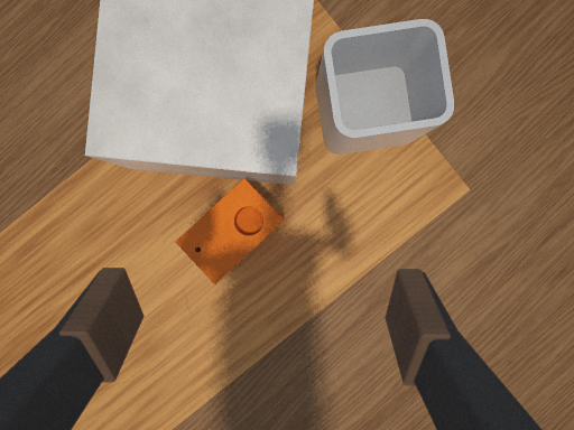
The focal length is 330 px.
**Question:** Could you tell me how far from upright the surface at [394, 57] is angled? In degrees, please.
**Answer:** 0

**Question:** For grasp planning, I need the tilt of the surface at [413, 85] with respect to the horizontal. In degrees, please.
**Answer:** 90

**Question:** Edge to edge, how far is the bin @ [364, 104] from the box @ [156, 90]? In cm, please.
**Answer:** 1.2

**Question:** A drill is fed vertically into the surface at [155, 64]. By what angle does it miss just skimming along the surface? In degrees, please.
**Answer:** 90

